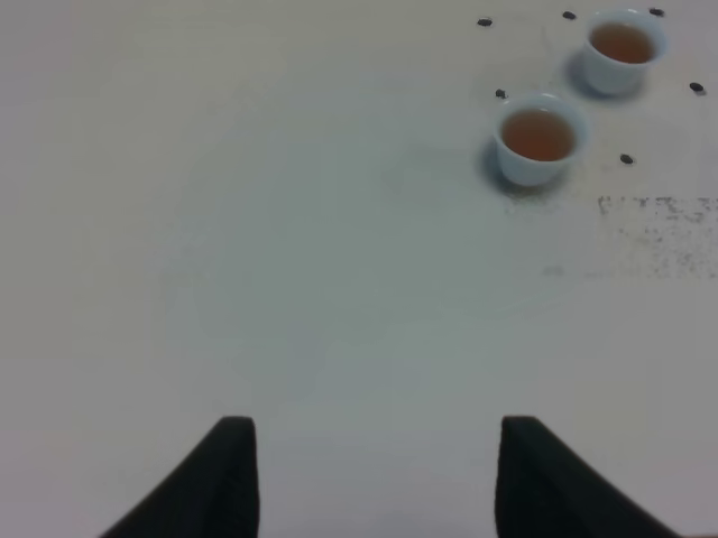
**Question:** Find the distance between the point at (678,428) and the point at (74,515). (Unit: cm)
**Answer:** 26.8 cm.

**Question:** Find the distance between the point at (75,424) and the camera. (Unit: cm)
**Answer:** 30.7 cm.

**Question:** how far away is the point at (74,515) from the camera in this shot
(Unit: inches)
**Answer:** 11.2 in.

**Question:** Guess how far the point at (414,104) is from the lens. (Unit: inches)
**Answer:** 17.1 in.

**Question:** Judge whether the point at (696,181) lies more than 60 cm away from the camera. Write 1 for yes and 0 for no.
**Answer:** 0

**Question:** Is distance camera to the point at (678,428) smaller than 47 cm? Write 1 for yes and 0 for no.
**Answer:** 1

